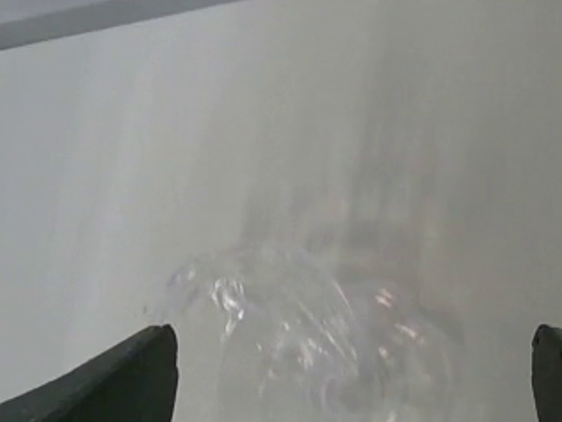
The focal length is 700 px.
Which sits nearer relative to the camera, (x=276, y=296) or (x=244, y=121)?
(x=276, y=296)

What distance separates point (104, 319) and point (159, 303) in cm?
4.5

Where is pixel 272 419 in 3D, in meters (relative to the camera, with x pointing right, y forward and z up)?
(-0.004, 0.323, -0.098)

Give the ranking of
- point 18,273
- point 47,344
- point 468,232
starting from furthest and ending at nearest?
point 18,273, point 47,344, point 468,232

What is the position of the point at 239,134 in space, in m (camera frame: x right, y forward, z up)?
(-0.022, 0.385, 0.041)

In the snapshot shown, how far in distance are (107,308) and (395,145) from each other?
0.649ft

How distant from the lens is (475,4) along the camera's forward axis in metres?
0.315

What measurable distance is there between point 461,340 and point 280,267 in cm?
10.3

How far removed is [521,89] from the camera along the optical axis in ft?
0.952

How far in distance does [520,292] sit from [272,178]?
144 millimetres

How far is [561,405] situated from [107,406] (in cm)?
7.9

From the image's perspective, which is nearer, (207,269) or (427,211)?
(427,211)

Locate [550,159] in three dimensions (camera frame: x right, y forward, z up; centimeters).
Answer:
(10.9, 27.4, 2.1)

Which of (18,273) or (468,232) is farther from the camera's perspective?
(18,273)

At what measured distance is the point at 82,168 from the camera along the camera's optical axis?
45.9cm

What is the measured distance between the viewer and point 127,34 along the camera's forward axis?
18.49 inches

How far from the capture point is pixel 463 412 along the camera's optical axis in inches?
10.57

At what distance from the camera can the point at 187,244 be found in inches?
15.19

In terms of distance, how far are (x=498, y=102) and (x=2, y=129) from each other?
1.228ft

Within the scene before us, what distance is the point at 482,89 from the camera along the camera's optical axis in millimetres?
302

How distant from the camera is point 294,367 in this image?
0.323m

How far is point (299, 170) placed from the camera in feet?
1.156

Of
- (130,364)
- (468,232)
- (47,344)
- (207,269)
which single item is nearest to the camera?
(130,364)
